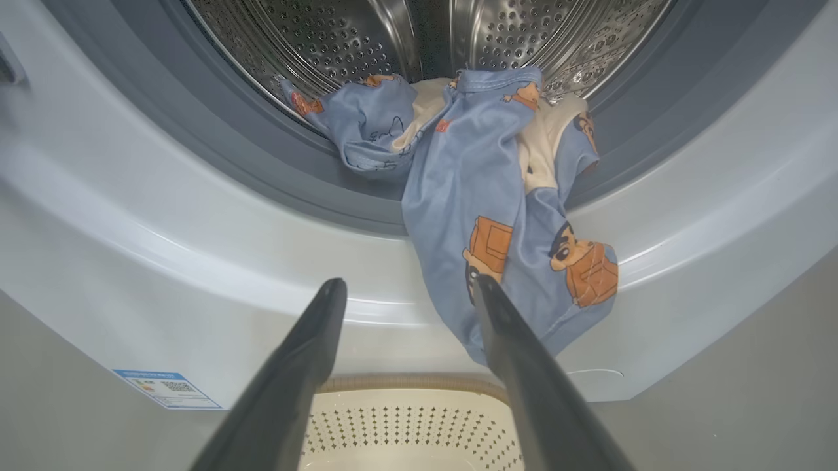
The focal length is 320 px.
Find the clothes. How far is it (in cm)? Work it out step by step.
Pixel: (471, 190)
Opposite edges: (405, 224), (582, 99)
Size in the image = √((582 - 405)² + (224 - 99)²) = 217 px
Real size ≈ 12.5 cm
Depth = focal length × real size / size in the image = 320 × 12.5 / 217 = 18.4 cm
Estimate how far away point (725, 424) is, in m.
0.399
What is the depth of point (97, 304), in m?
0.218
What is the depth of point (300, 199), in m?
0.188
